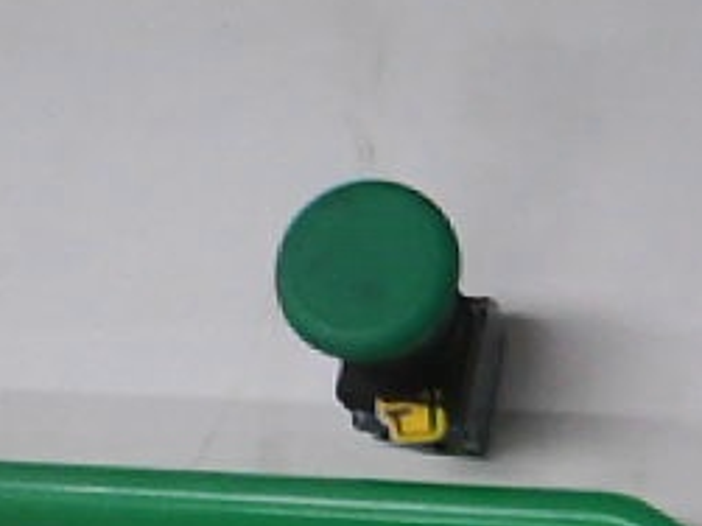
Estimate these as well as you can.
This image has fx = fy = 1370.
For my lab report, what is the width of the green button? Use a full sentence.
Edge to edge, the green button spans 4 centimeters.
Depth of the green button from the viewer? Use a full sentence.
The green button has a depth from the camera of 28 centimeters.
